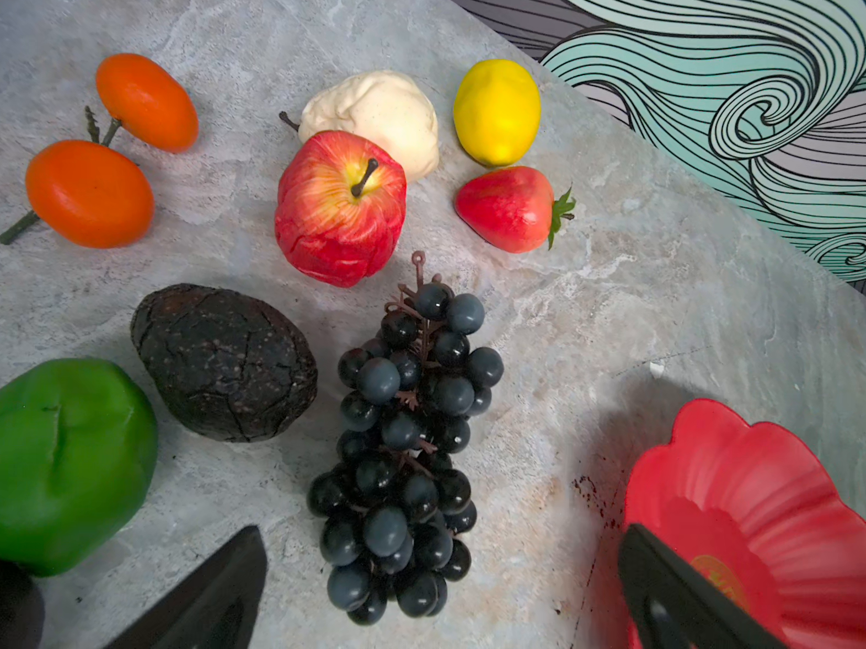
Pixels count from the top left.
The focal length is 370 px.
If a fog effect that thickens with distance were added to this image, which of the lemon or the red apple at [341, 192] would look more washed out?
the lemon
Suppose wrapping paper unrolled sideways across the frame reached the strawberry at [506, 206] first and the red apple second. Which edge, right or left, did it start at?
right
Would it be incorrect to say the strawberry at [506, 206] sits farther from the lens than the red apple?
no
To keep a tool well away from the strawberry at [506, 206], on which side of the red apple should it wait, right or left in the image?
left
